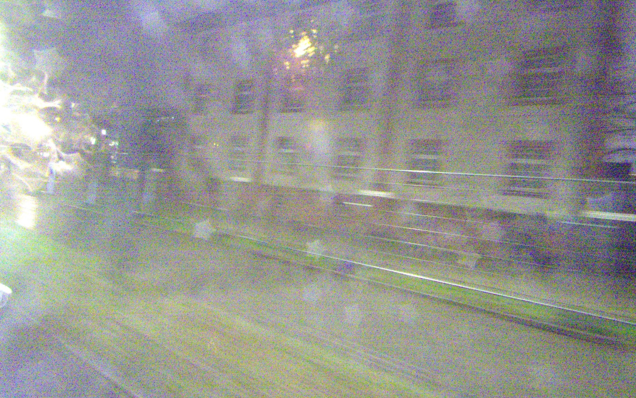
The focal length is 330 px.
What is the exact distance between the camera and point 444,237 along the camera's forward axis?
535 inches

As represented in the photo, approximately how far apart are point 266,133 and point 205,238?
459 inches

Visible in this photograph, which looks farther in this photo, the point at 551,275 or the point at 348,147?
the point at 348,147

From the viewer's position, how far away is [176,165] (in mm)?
22815

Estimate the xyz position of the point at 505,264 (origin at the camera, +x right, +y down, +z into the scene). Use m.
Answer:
(5.78, 1.68, 10.15)

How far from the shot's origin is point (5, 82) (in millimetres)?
6679

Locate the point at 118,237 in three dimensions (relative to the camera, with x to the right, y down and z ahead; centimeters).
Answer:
(-225, 32, 366)

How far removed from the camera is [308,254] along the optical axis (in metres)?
7.09

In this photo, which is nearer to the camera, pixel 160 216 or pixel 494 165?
pixel 160 216

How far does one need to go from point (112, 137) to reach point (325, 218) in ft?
43.5

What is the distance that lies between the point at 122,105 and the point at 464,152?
1274 cm

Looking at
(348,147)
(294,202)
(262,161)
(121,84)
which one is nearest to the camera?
(121,84)

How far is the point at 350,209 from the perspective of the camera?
1577 centimetres

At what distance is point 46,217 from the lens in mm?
8728

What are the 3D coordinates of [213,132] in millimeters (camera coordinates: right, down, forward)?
(-6786, -4632, 21005)

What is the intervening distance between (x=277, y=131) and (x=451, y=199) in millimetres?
9964

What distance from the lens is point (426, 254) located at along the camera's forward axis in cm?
972

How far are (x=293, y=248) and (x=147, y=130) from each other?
4223mm

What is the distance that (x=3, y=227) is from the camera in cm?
643

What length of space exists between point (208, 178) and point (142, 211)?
31.7ft

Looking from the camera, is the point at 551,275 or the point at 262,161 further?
the point at 262,161

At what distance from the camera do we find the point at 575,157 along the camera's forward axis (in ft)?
37.8

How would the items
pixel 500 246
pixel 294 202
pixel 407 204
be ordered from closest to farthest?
pixel 500 246, pixel 407 204, pixel 294 202
